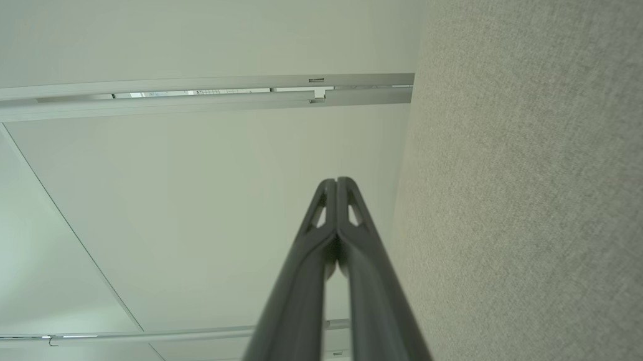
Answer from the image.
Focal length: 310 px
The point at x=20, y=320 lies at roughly 1022mm from the camera.
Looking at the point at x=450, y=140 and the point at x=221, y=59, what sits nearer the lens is the point at x=450, y=140.
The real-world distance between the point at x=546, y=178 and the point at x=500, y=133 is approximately 46mm.
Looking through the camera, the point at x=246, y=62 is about 638mm away.
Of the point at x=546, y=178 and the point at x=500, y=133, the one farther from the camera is the point at x=500, y=133.
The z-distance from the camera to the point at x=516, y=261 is 196mm.
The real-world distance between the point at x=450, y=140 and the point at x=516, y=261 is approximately 119mm.
